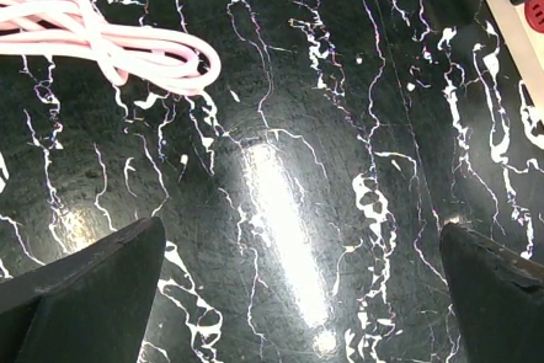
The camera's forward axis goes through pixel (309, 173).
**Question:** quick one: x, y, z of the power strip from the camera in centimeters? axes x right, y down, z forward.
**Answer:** (18.5, -11.7, 38.5)

